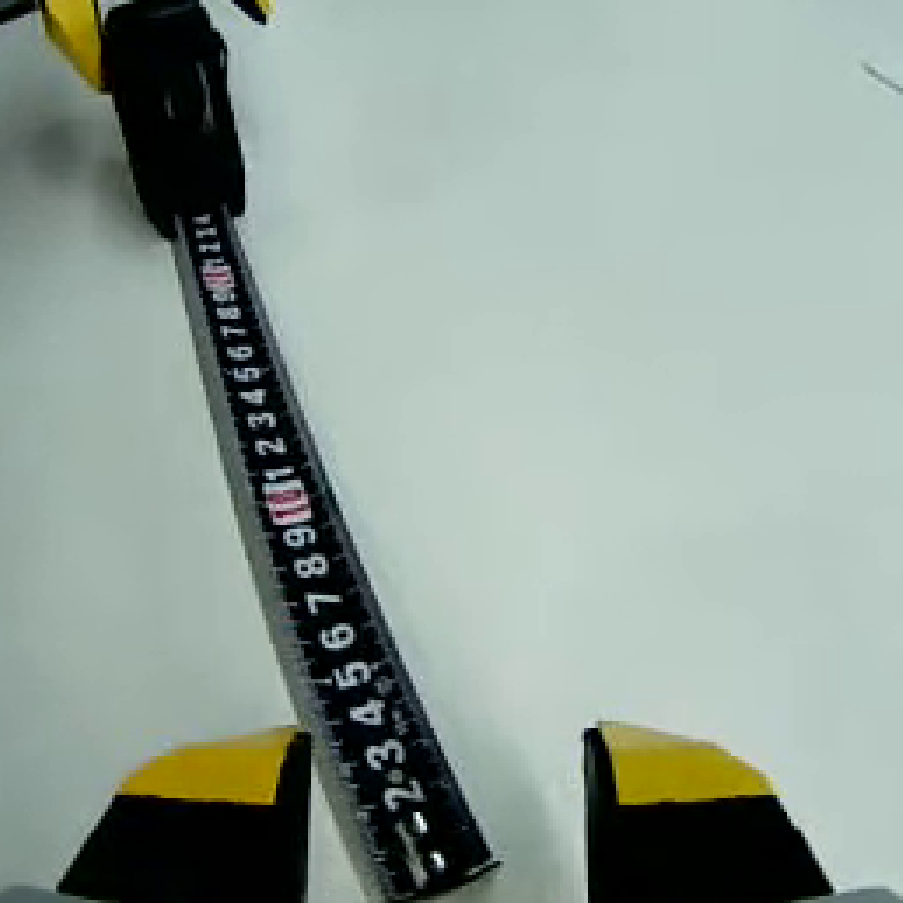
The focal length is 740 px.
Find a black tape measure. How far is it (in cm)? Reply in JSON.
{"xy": [421, 838], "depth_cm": 12.7}
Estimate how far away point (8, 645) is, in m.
0.171
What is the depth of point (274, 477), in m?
0.192
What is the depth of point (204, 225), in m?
0.273
